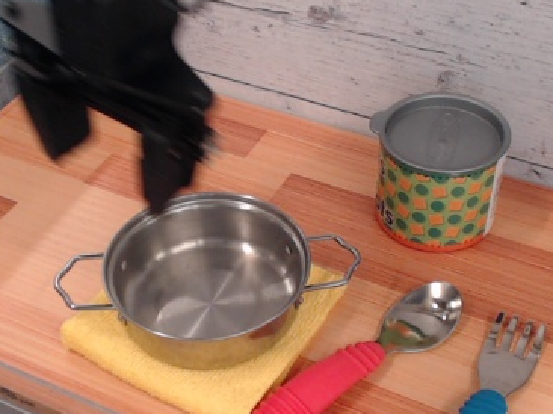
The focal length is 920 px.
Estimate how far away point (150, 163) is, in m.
0.37
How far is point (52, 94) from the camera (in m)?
0.39
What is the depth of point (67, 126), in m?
0.41
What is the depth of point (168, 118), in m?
0.36
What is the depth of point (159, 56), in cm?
36.1
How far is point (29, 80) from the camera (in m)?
0.38
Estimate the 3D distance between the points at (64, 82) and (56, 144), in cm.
3.7
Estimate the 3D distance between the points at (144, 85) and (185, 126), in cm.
2.3
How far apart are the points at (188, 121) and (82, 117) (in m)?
0.08
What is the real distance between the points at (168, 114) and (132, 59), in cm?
2.5
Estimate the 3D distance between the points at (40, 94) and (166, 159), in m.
0.07
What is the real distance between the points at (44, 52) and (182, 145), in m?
0.07
